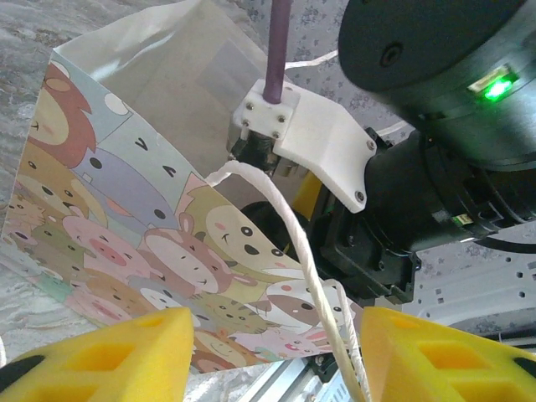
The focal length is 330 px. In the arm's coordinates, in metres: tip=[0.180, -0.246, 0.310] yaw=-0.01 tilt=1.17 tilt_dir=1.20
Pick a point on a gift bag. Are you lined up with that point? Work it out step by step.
Gift bag: at (115, 226)
Spot straight below the gripper: (56, 386)
Gap right in the picture ≈ -0.028 m, ignoring height (the point only appears right of the landing spot because of the viewpoint)
Gap up in the picture ≈ 0.070 m
Picture right, in the arm's axes = (cos(yaw), sin(yaw)) = (cos(-0.01), sin(-0.01)) = (1.000, -0.010)
Picture up, in the arm's axes = (-sin(yaw), cos(yaw)) = (0.010, 1.000)
Move = gap right * picture right + gap up * picture up = -0.028 * (1.000, -0.010) + 0.070 * (0.010, 1.000) = (-0.027, 0.070) m
Goal = tip + move = (0.180, -0.246) + (-0.027, 0.070) = (0.153, -0.176) m
Length of the move = sqrt((-0.027)^2 + 0.070^2) = 0.075 m
Lined up (within 0.02 m)? 0.075 >= 0.02, so no
